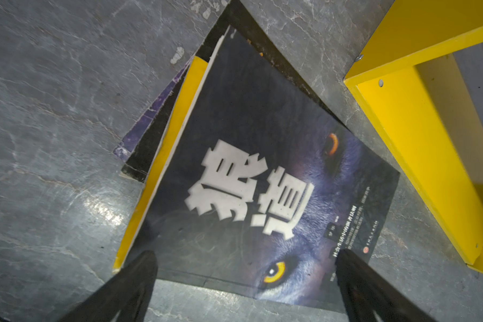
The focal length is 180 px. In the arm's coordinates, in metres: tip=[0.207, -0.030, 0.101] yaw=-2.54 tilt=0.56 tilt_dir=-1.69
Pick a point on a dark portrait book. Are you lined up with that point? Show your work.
Dark portrait book: pixel (274, 191)
Where the gripper would land: (221, 234)
Gap right in the image ≈ 0.040 m
Gap up in the image ≈ 0.026 m
Image right, in the arm's axes = (cos(yaw), sin(yaw)) = (cos(-2.54), sin(-2.54)) = (-0.824, -0.566)
Image up, in the arm's axes = (-sin(yaw), cos(yaw)) = (0.566, -0.824)
Move = gap right × image right + gap up × image up = 0.040 × (-0.824, -0.566) + 0.026 × (0.566, -0.824) = (-0.018, -0.044) m
New position = tip + move = (0.207, -0.030) + (-0.018, -0.044) = (0.189, -0.074) m
Length of the move = √((-0.018)² + (-0.044)²) = 0.048 m
Lined up (within 0.02 m)? 0.048 ≥ 0.02, so no
